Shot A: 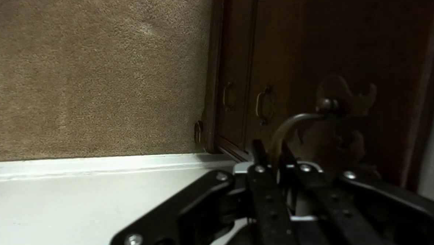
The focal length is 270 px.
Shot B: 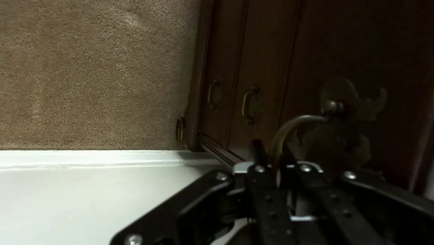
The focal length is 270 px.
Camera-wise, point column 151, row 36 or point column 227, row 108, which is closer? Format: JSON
{"answer": "point column 227, row 108"}

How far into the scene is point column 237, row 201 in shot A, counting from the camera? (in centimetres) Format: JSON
{"answer_cm": 12.2}

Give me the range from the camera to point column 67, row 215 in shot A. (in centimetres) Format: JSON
{"answer_cm": 50.6}

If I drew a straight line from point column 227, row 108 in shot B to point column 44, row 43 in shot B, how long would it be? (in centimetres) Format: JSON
{"answer_cm": 46.5}

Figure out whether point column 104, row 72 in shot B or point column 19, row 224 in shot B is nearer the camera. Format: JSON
{"answer": "point column 19, row 224 in shot B"}

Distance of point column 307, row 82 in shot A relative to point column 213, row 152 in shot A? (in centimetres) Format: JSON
{"answer_cm": 42.2}

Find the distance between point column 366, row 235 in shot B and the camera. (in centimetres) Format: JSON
{"answer_cm": 7.5}

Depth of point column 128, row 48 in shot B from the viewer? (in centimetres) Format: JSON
{"answer_cm": 73.1}

